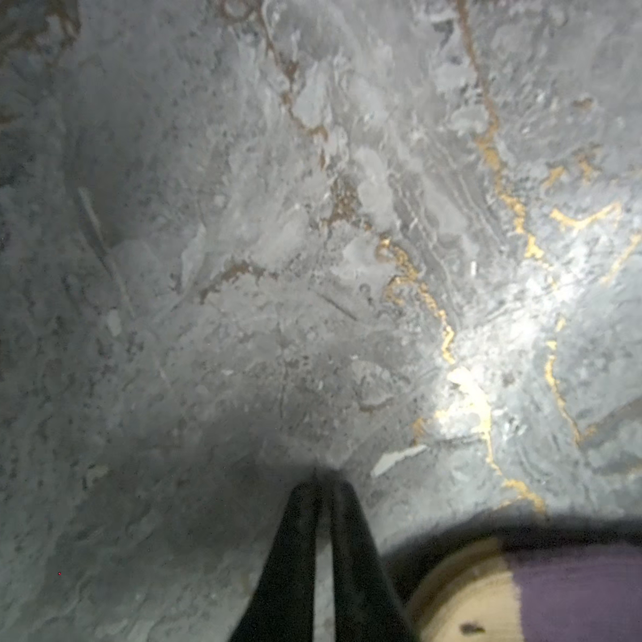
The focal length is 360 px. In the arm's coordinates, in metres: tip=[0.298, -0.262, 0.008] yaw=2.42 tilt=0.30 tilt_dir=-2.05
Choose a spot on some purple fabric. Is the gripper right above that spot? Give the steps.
Purple fabric: pixel (600, 594)
Spot straight below the gripper: (325, 499)
Error right in the picture ≈ 0.072 m
Error up in the picture ≈ -0.019 m
Picture right, in the arm's axes = (cos(yaw), sin(yaw)) = (cos(2.42), sin(2.42)) = (-0.751, 0.661)
Picture up, in the arm's axes = (-sin(yaw), cos(yaw)) = (-0.661, -0.751)
Move = error right × picture right + error up × picture up = 0.072 × (-0.751, 0.661) + (-0.019) × (-0.661, -0.751) = (-0.042, 0.062) m
Goal = tip + move = (0.298, -0.262) + (-0.042, 0.062) = (0.256, -0.200) m
Distance to move = √((-0.042)² + 0.062²) = 0.075 m
Lined up (within 0.02 m)? 0.075 ≥ 0.02, so no
